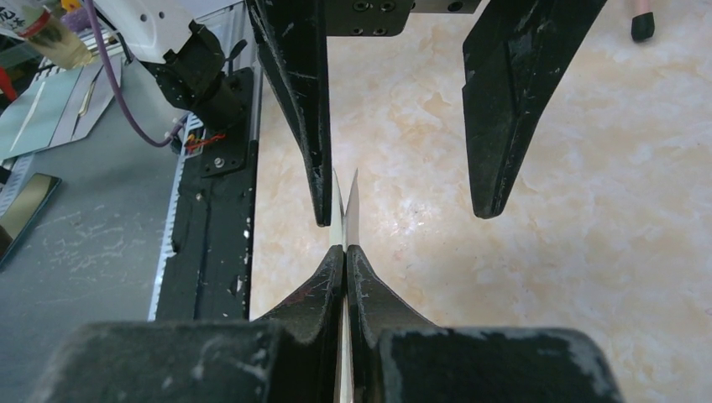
Between the spot at pixel column 342, row 76 and the spot at pixel column 551, row 34, the one lying at greater depth is the spot at pixel column 342, row 76.
The distance between the lens and the spot at pixel column 299, row 179 is 45.4 cm.
Seen from the camera, the spot at pixel column 558, row 270 lies at a depth of 31.6 cm.
The spot at pixel column 289, row 109 is at a depth of 14.0 cm.
From the viewpoint of this photo, the spot at pixel column 181, row 290 is 42.4 cm away.
The depth of the spot at pixel column 369, row 181 is 42.1 cm.
